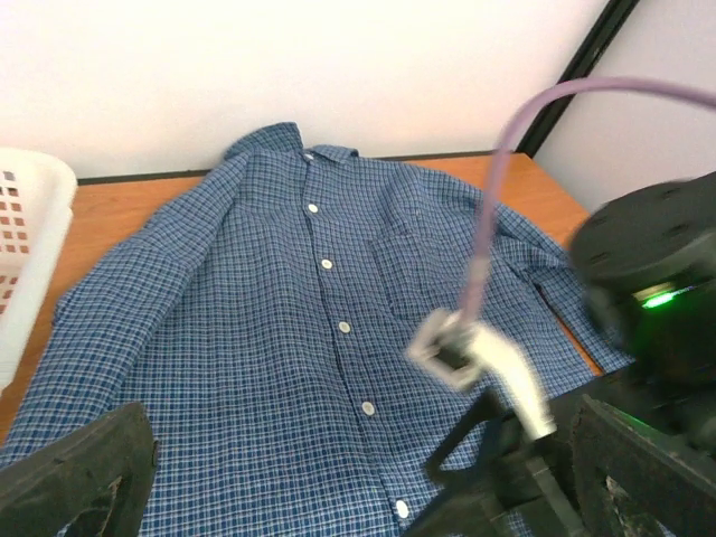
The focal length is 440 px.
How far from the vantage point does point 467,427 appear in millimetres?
291

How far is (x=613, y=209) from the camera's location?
190 mm

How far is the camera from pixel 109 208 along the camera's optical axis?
46.4 centimetres

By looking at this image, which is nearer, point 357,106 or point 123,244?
point 123,244

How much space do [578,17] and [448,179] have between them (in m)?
0.362

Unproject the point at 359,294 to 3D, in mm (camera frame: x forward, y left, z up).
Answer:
(479, -6, -27)

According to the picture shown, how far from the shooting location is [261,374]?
38.6cm

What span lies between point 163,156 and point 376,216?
0.273 meters

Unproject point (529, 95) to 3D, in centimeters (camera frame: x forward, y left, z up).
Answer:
(76.7, -31.0, 30.8)

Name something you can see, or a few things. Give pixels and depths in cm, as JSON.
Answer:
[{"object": "shirt", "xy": [257, 336], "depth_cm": 41.2}]

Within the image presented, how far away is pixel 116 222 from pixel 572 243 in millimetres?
435

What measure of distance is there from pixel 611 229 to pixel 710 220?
0.116 ft

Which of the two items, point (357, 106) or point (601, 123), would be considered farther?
point (601, 123)

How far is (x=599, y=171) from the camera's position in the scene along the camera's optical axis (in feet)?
2.495

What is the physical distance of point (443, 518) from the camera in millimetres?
185

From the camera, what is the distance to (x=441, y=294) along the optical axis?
1.656 ft

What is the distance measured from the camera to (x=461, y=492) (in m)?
0.183

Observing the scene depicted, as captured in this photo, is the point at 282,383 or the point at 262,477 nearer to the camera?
the point at 262,477
